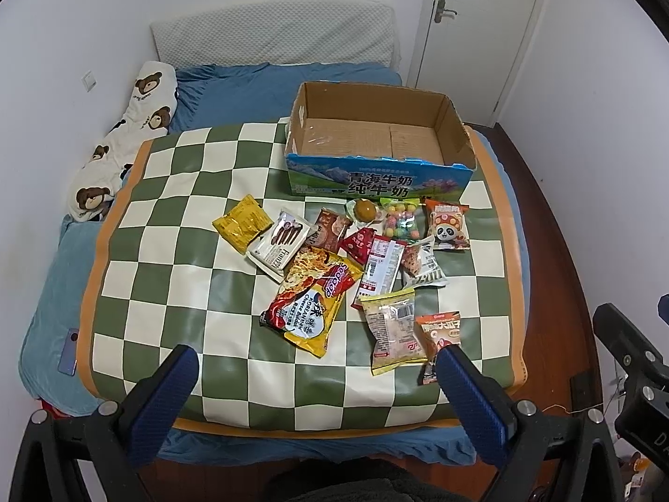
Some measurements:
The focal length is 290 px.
Order the bear-print pillow at (128, 141) and the yellow pack at (242, 223) by distance to the camera: which is closest?
yellow pack
How far is it from the large noodle pack at (310, 300) over to the green-and-white checkered mat at (165, 272), in centimetres?
26.3
Looking at the yellow pack at (242, 223), how wide is it, in centimetres?
8.7
Tell me the distance from the viewpoint to the empty open cardboard box at (380, 141). (in centimetres)
59.7
quick check: the large noodle pack at (310, 300) or the white headboard cushion at (273, 38) closer to cam?
large noodle pack
